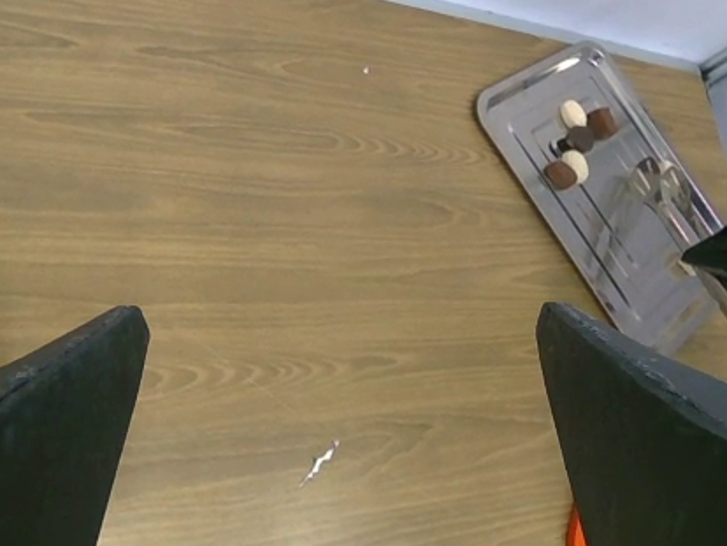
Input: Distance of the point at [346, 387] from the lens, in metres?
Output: Maybe 0.582 m.
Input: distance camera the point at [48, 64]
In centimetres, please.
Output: Close to 54.6 cm.
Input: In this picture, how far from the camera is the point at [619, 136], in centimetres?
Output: Roughly 84.1 cm from the viewpoint.
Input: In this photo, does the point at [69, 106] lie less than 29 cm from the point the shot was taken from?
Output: Nope.
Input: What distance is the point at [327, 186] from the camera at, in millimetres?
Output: About 633 mm from the camera.
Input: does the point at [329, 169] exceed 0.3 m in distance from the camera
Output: Yep.
